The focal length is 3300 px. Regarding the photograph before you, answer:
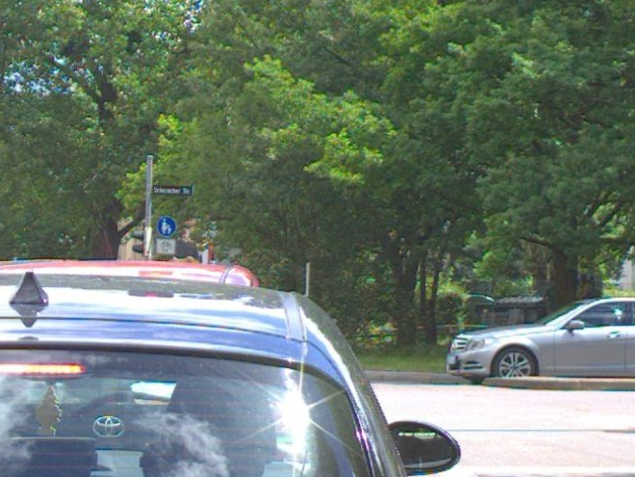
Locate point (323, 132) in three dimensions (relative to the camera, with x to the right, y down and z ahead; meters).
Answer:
(0.12, -2.08, 65.38)

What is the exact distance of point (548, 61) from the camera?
55.9 m

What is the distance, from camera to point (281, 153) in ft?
224

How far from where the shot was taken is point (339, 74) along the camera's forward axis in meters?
70.9

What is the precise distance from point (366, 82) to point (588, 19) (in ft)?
23.2

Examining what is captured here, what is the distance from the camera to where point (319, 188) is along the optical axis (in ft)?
224

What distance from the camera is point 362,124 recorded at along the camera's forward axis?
6485cm

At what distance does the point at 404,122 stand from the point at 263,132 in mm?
5042

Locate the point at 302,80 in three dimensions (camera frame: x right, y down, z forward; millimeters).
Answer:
(-297, -3073, 64878)

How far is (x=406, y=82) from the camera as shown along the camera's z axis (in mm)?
68316

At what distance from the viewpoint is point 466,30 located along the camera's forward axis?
65553mm

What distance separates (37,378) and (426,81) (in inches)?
2406

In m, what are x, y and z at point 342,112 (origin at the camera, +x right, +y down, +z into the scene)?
(0.49, -2.46, 64.77)

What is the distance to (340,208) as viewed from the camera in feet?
232

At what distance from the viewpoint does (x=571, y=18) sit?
5735 cm
